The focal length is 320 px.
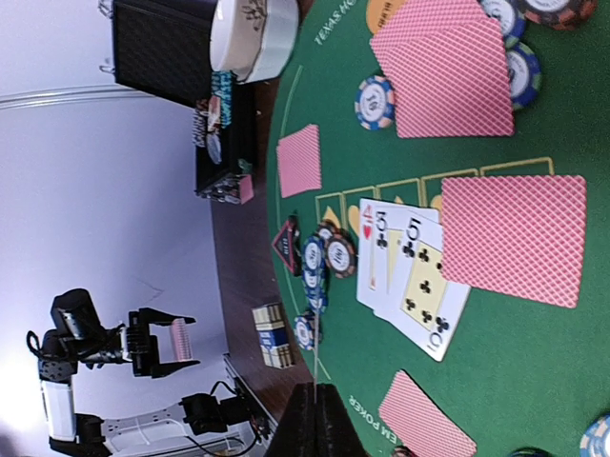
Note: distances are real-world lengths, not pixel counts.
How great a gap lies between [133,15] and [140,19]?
14 mm

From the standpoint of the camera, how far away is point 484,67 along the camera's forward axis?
139mm

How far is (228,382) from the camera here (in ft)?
2.67

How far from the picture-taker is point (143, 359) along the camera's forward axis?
0.41 meters

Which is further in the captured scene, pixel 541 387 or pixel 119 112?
pixel 119 112

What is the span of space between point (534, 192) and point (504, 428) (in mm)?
141

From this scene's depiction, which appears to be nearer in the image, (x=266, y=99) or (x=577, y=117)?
(x=577, y=117)

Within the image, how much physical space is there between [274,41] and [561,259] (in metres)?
0.32

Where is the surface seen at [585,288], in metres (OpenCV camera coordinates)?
(0.128, 0.029, 0.111)

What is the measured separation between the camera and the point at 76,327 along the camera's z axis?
372 mm

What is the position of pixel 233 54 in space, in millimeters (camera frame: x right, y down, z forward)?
(-85, -190, 317)

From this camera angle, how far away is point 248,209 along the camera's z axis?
1.676 feet

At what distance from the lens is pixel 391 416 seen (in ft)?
0.79

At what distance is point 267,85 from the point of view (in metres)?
0.41

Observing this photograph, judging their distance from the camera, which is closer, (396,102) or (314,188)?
(396,102)

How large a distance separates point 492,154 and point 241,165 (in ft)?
1.14

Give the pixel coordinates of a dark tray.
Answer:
[229,162]

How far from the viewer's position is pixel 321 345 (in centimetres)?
33.5
